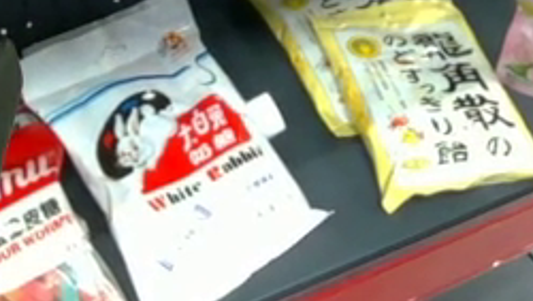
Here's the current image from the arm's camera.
width across the white snack bag near (128, 88) = 12.3 cm
the white snack bag near (128, 88) end-to-end length = 21.8 cm
